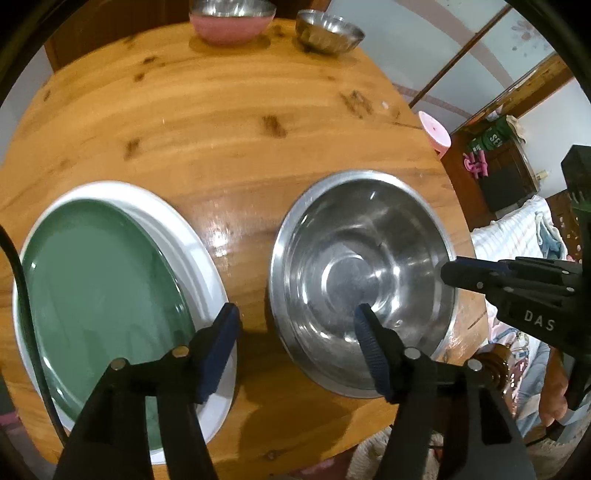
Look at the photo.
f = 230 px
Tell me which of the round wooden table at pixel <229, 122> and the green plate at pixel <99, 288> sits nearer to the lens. the green plate
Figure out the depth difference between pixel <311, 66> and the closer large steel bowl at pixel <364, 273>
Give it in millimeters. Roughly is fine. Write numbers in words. sixty-two millimetres
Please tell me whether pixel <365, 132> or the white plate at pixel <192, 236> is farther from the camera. pixel <365, 132>
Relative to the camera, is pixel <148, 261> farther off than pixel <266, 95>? no
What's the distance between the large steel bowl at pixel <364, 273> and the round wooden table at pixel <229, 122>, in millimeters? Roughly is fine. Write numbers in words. one hundred eighty-five millimetres
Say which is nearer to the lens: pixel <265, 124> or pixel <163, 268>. pixel <163, 268>
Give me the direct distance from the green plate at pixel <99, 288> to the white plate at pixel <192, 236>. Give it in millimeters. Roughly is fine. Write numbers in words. seventy-seven millimetres
